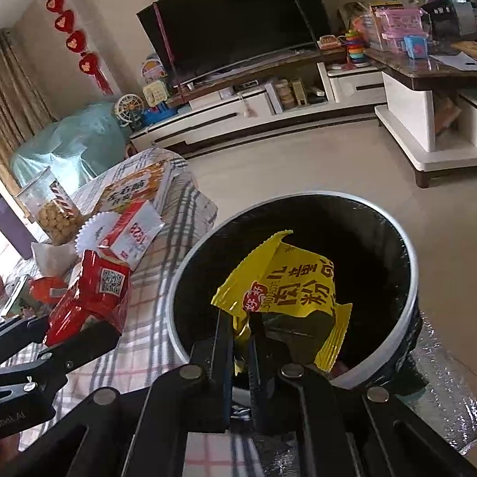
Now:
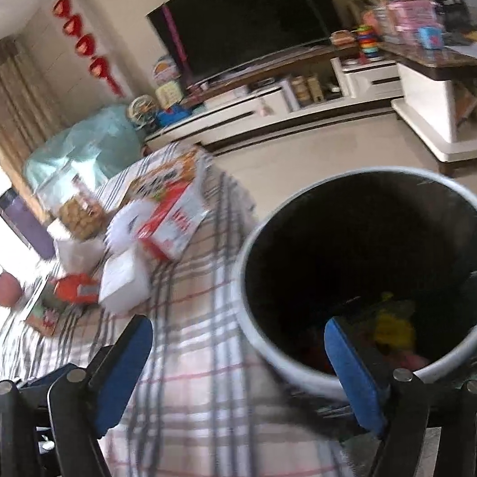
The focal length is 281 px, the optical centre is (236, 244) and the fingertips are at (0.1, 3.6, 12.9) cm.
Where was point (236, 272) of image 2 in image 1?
[171, 286]
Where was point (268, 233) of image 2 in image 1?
[206, 251]
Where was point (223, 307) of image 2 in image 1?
[161, 315]
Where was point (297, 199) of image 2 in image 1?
[238, 219]
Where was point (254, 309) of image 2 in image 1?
[177, 321]
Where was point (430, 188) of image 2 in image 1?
[363, 213]
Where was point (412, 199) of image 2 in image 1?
[348, 222]
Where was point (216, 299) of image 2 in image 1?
[158, 307]
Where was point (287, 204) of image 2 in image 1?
[226, 224]
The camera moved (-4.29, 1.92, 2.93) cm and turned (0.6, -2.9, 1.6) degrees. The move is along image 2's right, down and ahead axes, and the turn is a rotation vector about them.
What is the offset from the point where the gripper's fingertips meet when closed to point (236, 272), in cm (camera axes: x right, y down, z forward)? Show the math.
Same point in image 1: (171, 286)
Lens distortion: small
With the camera's turn undone = (171, 286) rotated by (-0.6, 2.9, -1.6) degrees = (187, 290)
Disparity in x = 187 - 236 = -49 px
Pixels from centre = 187 - 236 = -49 px
Depth = (focal length × move right - pixels from centre × move ahead) / disparity = (281 × (-4.29) - (-49) × 2.93) / (-49) = (-1205.49 - (-143.57)) / (-49) = -1061.92 / (-49) = 21.7 cm
Right of the camera = (x - centre x) × depth / focal length = (236 - 236) × 21.7 / 281 = 0.0 cm
Down from the camera = (y - centre y) × depth / focal length = (272 - 244) × 21.7 / 281 = 2.2 cm
From the fingertips = (right, down, depth) - fingertips = (0.0, 2.2, 21.7) - (0.1, 3.6, 12.9) = (-0.1, -1.4, 8.8) cm
Between the fingers? no
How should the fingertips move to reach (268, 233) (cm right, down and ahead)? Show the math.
Same point in image 1: (206, 251)
Lens distortion: small
With the camera's turn undone = (206, 251) rotated by (-0.6, 2.9, -1.6) degrees = (221, 255)
Disparity in x = 221 - 268 = -47 px
Pixels from centre = 221 - 236 = -15 px
Depth = (focal length × move right - pixels from centre × move ahead) / disparity = (281 × (-4.29) - (-15) × 2.93) / (-47) = (-1205.49 - (-43.95)) / (-47) = -1161.54 / (-47) = 24.7 cm
Right of the camera = (x - centre x) × depth / focal length = (268 - 236) × 24.7 / 281 = 2.8 cm
Down from the camera = (y - centre y) × depth / focal length = (233 - 244) × 24.7 / 281 = -1.0 cm
From the fingertips = (right, down, depth) - fingertips = (2.8, -1.0, 24.7) - (0.1, 3.6, 12.9) = (2.7, -4.6, 11.8) cm
Between the fingers? no
